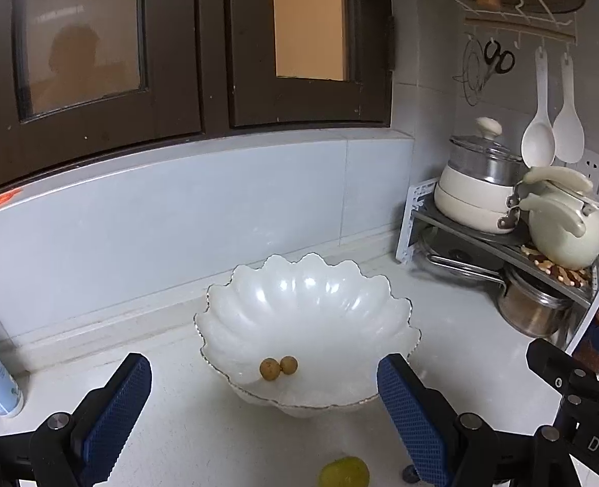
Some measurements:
The spot at pixel (x=273, y=243): less than 30 cm from camera? Answer in JSON.
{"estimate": false}
How far does the spot at pixel (x=44, y=239) sit from the spot at pixel (x=273, y=243)? Answer in centimetres. No need to be exact. Answer in JSON.
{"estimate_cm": 35}
For the log: distance between the spot at pixel (x=73, y=301) and the spot at pixel (x=147, y=114)? Answer in centimetres. No need to be exact. Answer in JSON.
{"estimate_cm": 28}
Please report the distance between the lens and the spot at pixel (x=73, y=301). Answer in centimetres. No need to be exact. Answer in JSON.
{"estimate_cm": 35}
Give me the depth of the spot at pixel (x=147, y=114). Answer in centimetres. No need to be exact. Answer in JSON.
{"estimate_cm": 38}
Report the depth value at the spot at pixel (x=44, y=239). Answer in centimetres. No need to be exact. Answer in JSON.
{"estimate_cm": 30}
Please report the distance between the lens and the spot at pixel (x=129, y=195). Answer in centimetres. No need to be exact. Answer in JSON.
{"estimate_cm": 35}
